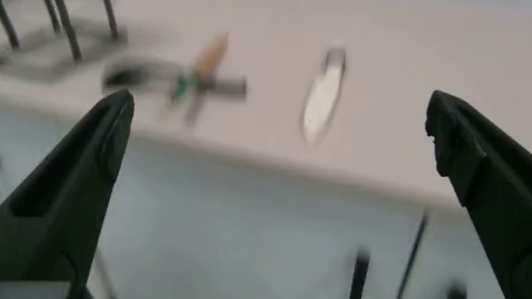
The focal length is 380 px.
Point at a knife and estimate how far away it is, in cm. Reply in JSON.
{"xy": [322, 106], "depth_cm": 39.5}
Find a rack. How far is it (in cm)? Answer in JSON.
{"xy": [63, 18], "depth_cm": 46.4}
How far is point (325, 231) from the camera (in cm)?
37.6
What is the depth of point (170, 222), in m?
0.453
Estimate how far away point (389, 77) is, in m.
0.467
